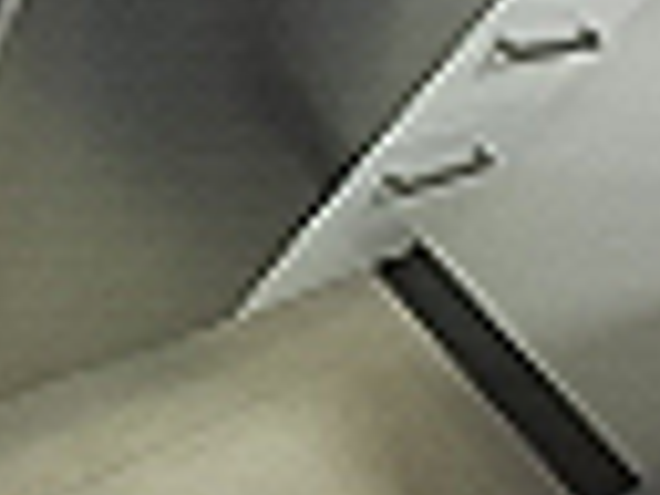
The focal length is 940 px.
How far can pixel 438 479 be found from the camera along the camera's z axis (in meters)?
1.49

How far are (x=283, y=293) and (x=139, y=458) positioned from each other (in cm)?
33.5

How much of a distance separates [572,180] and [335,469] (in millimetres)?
564

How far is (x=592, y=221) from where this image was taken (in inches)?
59.17

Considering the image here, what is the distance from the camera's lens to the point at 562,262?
5.071 ft

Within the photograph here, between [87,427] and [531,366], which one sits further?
[531,366]

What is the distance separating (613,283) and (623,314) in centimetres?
4.9

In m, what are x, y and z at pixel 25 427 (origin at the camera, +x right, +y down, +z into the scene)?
(-0.381, 0.229, 1.135)

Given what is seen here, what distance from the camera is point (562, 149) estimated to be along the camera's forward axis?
4.927ft

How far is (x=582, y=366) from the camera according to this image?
1.57m

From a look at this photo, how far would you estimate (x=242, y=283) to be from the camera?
1.23 meters

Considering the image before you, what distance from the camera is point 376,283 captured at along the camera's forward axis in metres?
1.75

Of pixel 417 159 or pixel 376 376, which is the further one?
pixel 376 376

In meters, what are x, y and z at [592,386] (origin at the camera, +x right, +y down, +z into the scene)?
(0.399, 0.217, 1.568)

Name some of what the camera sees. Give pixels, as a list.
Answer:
- dishwasher (221, 139)

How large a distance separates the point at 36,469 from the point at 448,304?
0.81m

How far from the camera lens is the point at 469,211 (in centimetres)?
161.3

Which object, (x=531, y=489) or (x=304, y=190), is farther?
(x=531, y=489)
